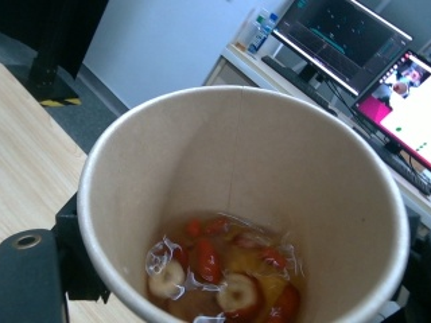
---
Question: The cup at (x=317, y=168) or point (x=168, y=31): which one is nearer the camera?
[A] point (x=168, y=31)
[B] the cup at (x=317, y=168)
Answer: B

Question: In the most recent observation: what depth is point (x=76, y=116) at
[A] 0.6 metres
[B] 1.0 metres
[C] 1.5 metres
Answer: C

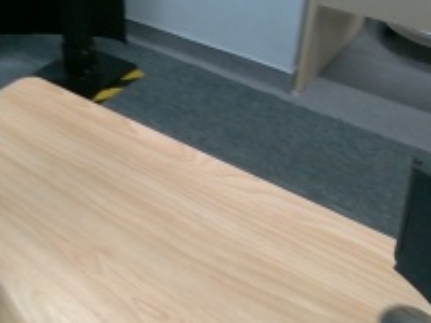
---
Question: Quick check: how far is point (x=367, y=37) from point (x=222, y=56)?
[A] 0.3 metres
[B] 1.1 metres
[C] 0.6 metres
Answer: C

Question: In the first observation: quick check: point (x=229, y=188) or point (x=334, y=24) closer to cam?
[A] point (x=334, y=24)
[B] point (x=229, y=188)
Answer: B

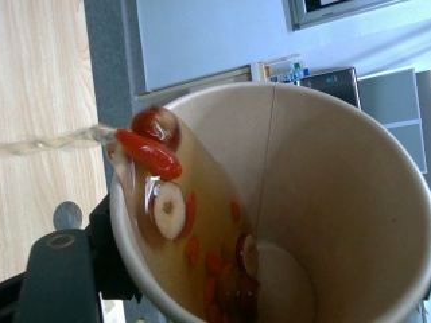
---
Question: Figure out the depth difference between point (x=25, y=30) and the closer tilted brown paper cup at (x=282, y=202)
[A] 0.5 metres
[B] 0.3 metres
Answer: B

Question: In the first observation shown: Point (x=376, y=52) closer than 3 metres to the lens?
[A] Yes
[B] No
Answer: A

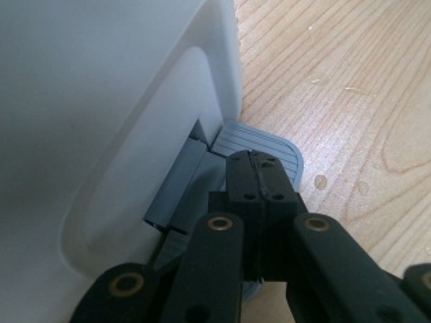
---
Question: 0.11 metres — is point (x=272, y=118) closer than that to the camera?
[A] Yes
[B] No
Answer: B

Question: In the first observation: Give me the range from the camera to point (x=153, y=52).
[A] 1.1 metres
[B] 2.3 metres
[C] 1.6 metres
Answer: C

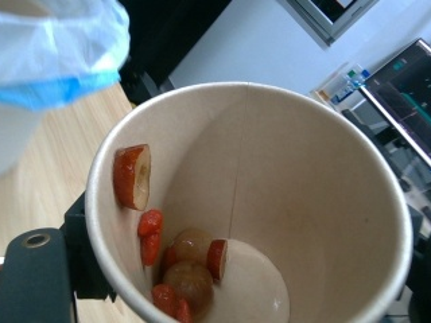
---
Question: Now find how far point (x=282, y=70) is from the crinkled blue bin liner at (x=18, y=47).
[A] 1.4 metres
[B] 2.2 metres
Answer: A

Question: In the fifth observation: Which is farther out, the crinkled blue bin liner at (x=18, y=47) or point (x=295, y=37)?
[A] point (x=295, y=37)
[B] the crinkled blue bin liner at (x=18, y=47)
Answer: A

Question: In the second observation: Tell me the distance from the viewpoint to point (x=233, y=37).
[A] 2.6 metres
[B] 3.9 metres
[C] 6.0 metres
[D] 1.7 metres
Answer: D

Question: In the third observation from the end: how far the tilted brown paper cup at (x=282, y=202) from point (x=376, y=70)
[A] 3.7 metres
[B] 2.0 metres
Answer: B

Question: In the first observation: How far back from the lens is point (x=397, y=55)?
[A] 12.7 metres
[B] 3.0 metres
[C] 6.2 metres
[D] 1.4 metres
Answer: D

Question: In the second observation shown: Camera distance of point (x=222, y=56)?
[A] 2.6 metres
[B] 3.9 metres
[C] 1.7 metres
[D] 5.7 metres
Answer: C

